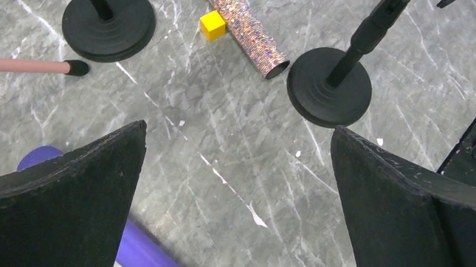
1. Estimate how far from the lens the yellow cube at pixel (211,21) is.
It's about 0.41 meters away.
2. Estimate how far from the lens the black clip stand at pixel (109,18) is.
It's about 0.40 meters away.
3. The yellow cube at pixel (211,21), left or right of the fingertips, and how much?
0.05 meters to the left, more or less.
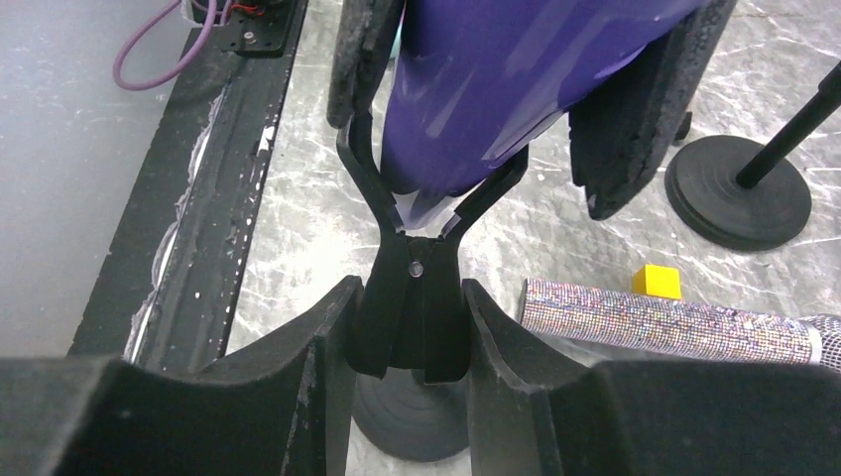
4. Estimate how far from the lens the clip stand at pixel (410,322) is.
It's about 0.12 meters away.
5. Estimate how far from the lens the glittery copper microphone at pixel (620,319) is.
It's about 0.29 meters away.
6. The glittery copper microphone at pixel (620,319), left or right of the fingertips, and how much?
0.14 meters to the right, more or less.
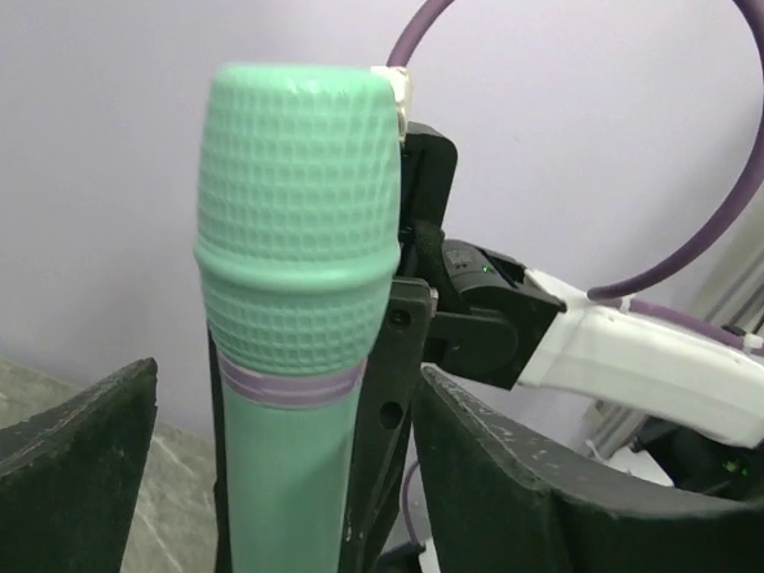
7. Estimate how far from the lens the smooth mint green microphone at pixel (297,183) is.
It's about 0.10 meters away.
